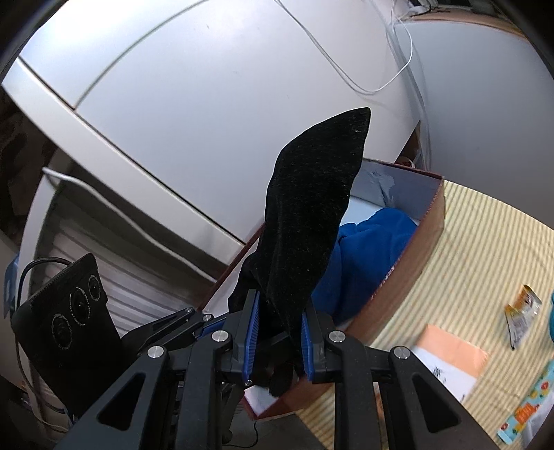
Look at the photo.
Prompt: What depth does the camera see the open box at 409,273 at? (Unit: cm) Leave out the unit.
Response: 18.8

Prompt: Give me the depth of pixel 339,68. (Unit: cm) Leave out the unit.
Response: 27.6

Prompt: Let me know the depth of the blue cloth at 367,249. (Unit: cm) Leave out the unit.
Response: 24.4

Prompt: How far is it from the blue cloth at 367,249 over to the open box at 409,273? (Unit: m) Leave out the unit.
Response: 0.066

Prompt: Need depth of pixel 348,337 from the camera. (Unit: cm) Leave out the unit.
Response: 7.7

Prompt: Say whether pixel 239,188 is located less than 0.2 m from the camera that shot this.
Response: no

